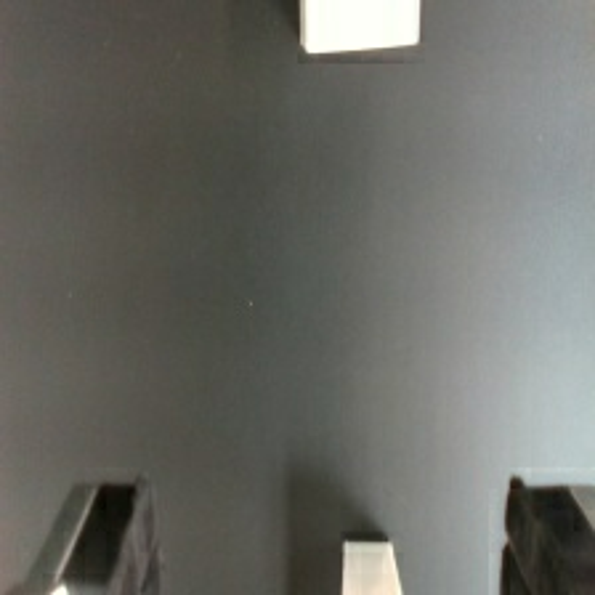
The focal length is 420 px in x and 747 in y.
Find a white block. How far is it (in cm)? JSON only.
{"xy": [328, 25], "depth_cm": 11.4}
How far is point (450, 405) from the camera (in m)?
0.171
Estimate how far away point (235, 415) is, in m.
0.168
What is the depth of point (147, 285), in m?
0.156
